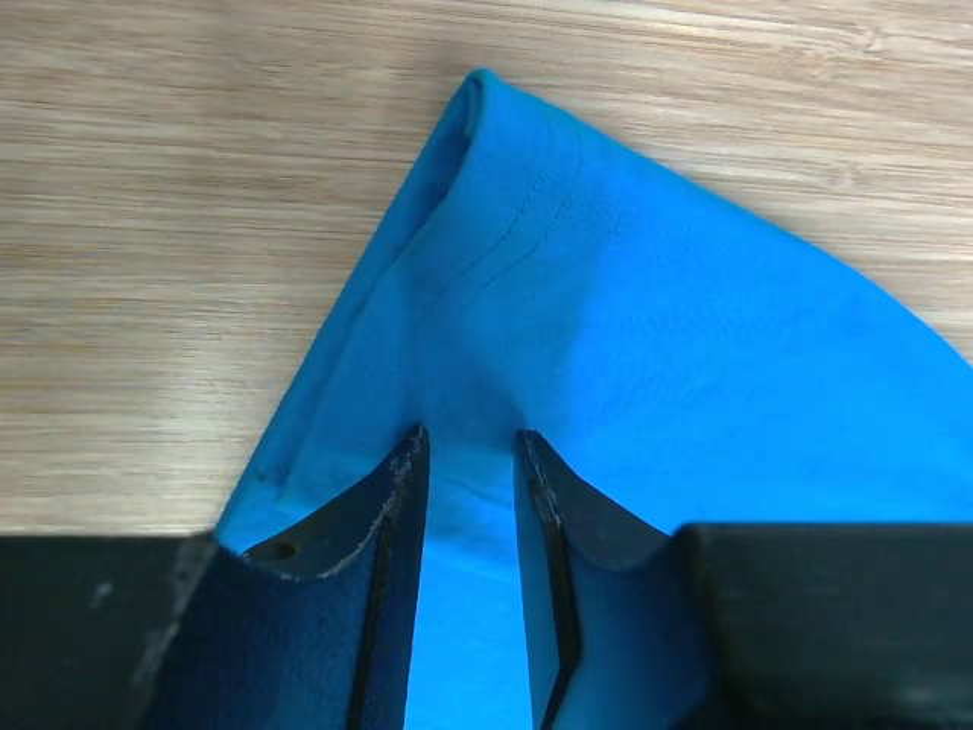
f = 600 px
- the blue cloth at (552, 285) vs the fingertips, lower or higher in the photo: higher
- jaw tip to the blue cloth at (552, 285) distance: 4.3 cm
